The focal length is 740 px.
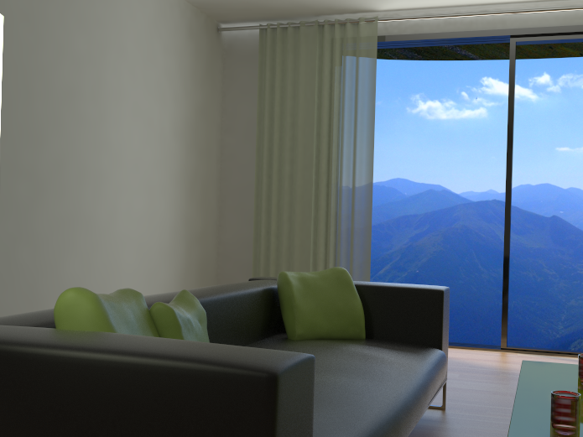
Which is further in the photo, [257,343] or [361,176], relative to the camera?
[361,176]

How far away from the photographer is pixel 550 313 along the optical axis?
11399 millimetres

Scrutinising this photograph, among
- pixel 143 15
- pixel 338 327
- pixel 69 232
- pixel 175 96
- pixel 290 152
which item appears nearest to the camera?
pixel 338 327

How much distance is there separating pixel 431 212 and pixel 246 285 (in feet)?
29.1

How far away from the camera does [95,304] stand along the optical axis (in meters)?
1.81

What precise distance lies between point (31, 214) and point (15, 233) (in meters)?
0.17

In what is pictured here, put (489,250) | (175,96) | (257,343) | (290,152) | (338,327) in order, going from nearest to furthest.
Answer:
(257,343), (338,327), (175,96), (290,152), (489,250)

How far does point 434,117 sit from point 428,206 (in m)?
1.44

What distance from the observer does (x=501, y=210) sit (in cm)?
1166

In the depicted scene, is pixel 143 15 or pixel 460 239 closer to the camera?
pixel 143 15

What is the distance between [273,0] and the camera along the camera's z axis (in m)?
5.72

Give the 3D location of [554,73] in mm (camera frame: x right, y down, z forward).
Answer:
(4065, -2245, 11479)

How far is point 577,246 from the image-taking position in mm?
11291

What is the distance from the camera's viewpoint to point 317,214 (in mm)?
6074

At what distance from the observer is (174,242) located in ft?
18.8

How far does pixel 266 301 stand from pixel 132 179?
207 centimetres

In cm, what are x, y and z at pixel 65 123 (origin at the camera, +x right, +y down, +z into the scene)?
(-133, -56, 442)

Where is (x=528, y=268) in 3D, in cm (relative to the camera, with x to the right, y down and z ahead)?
(369, 79, 1152)

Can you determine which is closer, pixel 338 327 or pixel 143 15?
pixel 338 327

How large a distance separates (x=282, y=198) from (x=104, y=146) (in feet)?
5.84

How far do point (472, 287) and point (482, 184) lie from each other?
1629mm

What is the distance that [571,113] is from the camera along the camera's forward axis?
11.4m

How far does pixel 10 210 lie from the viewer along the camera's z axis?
3.98 m
